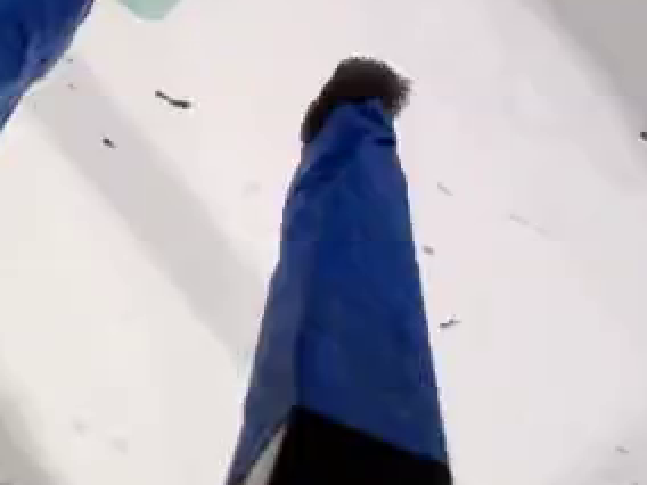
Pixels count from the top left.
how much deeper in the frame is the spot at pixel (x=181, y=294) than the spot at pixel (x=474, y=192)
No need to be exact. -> Estimated 7cm.
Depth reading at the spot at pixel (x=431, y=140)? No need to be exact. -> About 28cm.
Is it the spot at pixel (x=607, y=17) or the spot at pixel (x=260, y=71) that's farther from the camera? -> The spot at pixel (x=260, y=71), I'd say.
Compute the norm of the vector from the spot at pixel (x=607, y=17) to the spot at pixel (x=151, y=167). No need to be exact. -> Roughly 14cm in a straight line.
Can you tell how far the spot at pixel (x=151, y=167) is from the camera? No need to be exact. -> Around 33cm.
